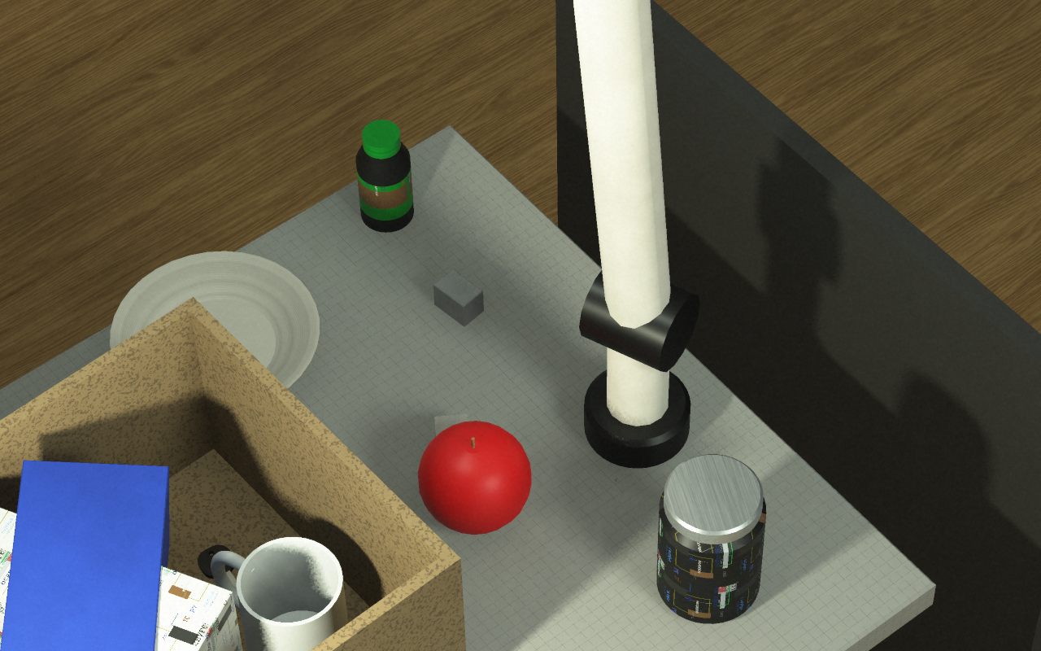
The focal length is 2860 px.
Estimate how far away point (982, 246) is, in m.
3.108
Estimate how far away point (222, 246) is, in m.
3.126
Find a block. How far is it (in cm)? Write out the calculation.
Pixel: (458, 298)
Endpoints: (437, 281), (479, 313)
Size in the image = √((479 − 437)² + (313 − 281)²) = 53 px
True size ≈ 4.2 cm
Distance = focal length × true size ÷ size in the image = 2860 × 4.2 ÷ 53 = 226.6 cm
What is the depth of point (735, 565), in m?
2.019
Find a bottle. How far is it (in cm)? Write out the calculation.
Pixel: (384, 178)
Endpoints: (357, 178), (410, 173)
Size in the image = √((410 − 357)² + (178 − 173)²) = 53 px
True size ≈ 4.3 cm
Distance = focal length × true size ÷ size in the image = 2860 × 4.3 ÷ 53 = 232.0 cm
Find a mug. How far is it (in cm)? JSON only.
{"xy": [285, 593], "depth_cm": 206.5}
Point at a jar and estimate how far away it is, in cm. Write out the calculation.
Pixel: (711, 539)
Endpoints: (657, 537), (763, 541)
Size in the image = √((763 − 657)² + (541 − 537)²) = 106 px
True size ≈ 7.4 cm
Distance = focal length × true size ÷ size in the image = 2860 × 7.4 ÷ 106 = 199.7 cm
